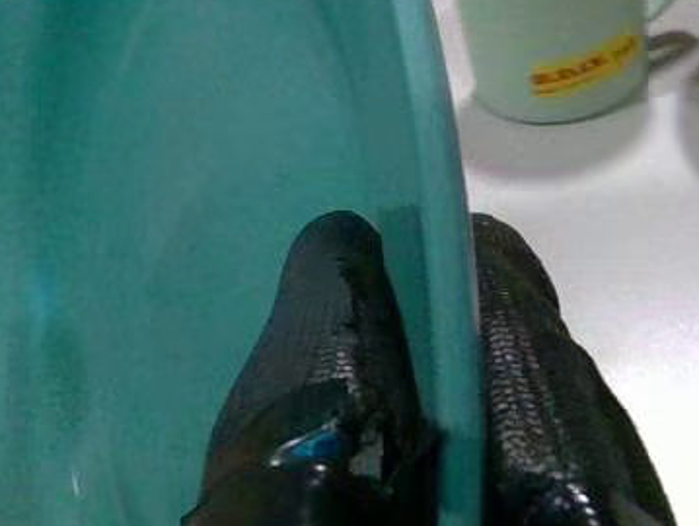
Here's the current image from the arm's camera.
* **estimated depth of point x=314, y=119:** 4 in.
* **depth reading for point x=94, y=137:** 7 in.
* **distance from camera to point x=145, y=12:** 6 in.
